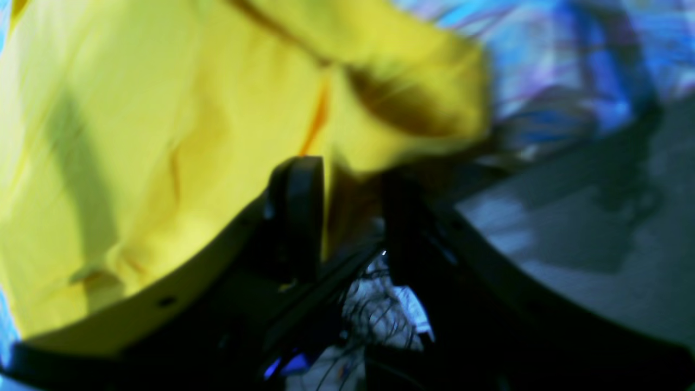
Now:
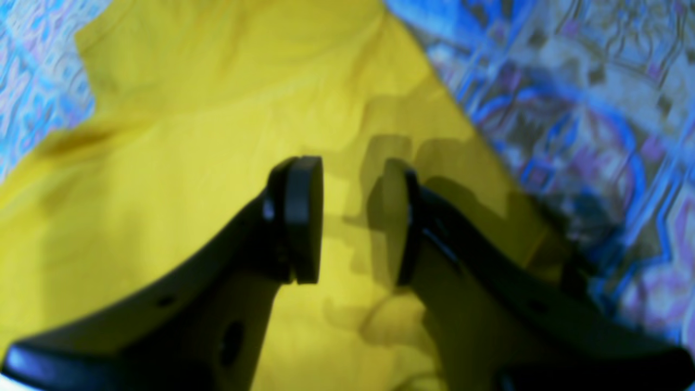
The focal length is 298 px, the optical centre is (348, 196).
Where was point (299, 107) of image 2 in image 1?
out of view
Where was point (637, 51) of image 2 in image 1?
out of view
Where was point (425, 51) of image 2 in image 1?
out of view
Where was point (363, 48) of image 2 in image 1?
out of view
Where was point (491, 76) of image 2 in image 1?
out of view
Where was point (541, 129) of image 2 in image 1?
out of view
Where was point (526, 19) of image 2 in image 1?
out of view
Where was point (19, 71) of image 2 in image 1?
out of view
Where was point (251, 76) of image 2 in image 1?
out of view
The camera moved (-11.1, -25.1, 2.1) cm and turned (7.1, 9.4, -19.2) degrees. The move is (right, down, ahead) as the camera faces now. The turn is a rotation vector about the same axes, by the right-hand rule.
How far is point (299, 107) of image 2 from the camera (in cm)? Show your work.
Same point in image 1: out of view, so can't triangulate
Depth ~ 19.4 cm
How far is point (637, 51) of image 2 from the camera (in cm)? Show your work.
Same point in image 1: out of view, so can't triangulate
Depth ~ 14.6 cm
